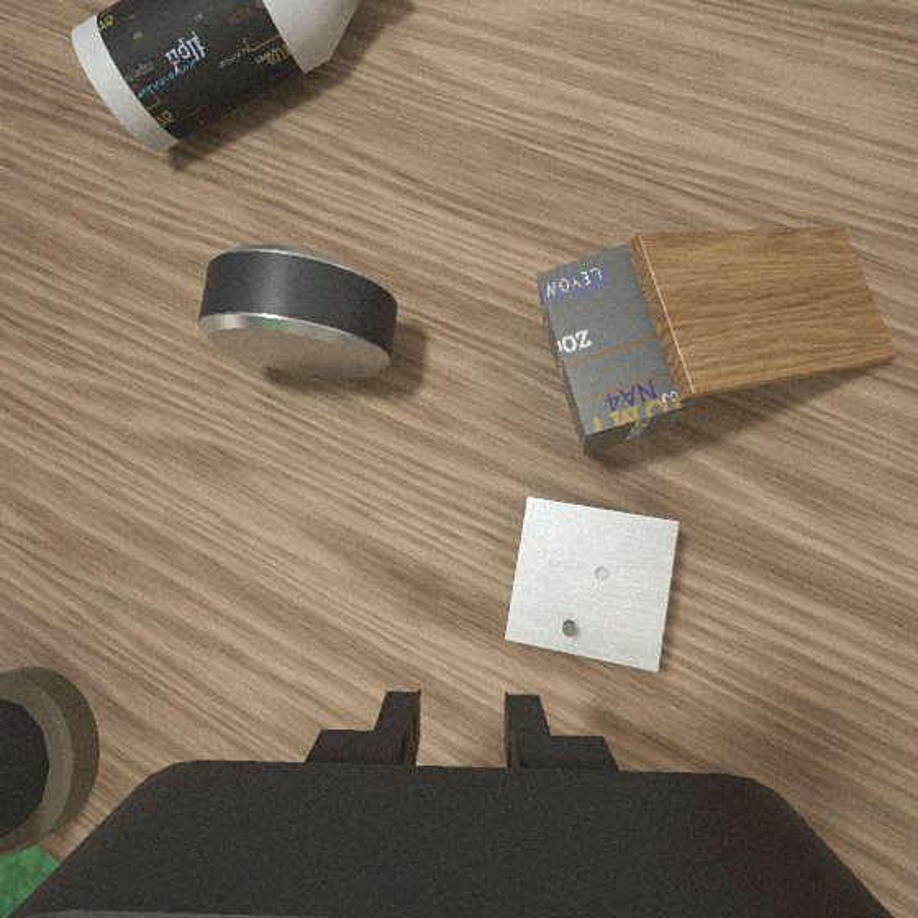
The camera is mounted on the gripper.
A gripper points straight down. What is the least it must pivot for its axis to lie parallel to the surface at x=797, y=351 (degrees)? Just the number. 58
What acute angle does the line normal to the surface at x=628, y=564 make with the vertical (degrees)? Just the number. 0
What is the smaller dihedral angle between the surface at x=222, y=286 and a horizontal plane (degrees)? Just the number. 22
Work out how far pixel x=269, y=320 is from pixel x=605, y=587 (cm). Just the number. 17.1
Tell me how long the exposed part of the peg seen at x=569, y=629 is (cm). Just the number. 0.9
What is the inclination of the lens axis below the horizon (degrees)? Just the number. 77
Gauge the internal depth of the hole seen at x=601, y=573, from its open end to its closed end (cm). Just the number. 0.3
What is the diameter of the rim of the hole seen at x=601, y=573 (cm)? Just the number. 0.5
